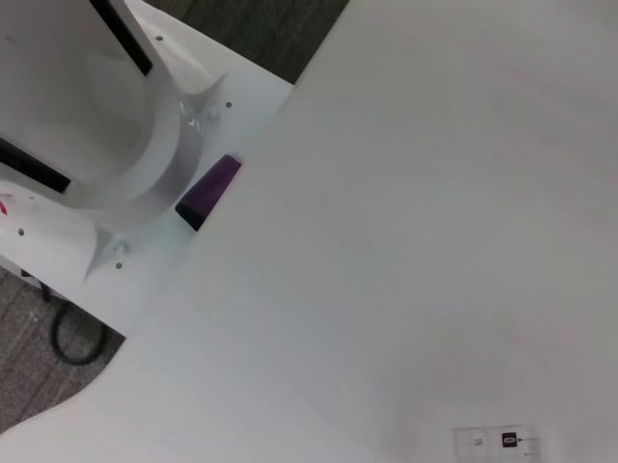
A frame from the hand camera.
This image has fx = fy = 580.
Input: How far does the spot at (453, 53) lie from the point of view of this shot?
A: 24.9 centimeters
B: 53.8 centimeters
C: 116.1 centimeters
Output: A
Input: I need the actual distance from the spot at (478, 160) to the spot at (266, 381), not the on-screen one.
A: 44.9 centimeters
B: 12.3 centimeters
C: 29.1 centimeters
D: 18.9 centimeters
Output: B
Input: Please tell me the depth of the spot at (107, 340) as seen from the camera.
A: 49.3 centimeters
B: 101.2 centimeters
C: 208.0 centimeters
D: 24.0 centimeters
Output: B
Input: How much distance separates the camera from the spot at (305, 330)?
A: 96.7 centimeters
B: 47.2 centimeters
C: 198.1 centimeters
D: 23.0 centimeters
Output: D
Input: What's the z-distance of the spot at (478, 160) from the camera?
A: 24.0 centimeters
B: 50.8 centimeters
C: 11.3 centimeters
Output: A
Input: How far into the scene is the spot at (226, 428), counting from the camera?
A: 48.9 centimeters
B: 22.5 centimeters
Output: B
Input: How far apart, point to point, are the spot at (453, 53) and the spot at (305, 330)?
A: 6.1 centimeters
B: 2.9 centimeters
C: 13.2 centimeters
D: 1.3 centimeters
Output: C
